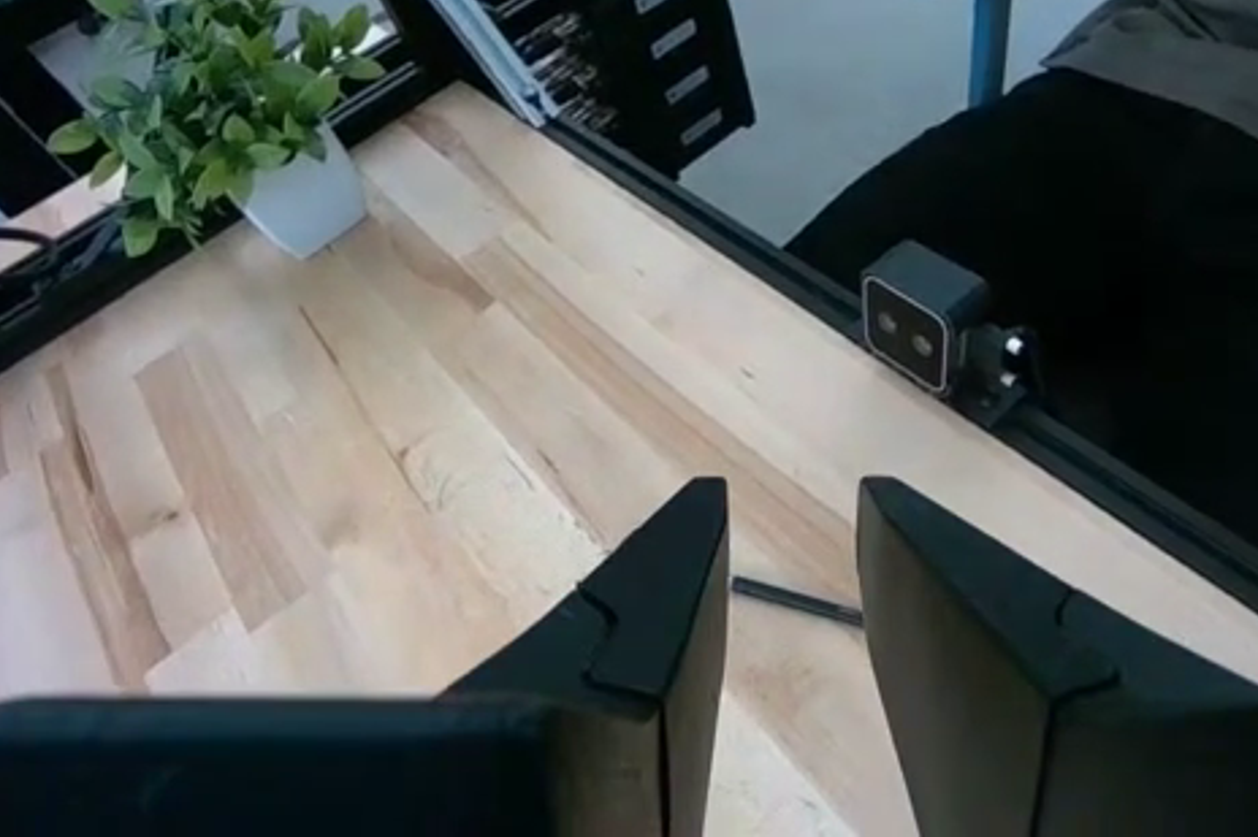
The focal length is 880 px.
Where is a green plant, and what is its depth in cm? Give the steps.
Position in the image: (229, 106)
Opposite edges: (63, 152), (294, 5)
Apparent size = sqrt((294 - 63)**2 + (152 - 5)**2) = 274 px
True size ~ 13.6 cm
Distance = focal length * true size / apparent size = 880 * 13.6 / 274 = 43.7 cm
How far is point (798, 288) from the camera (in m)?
0.415
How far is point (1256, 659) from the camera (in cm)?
27.3
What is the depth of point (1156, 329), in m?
0.561
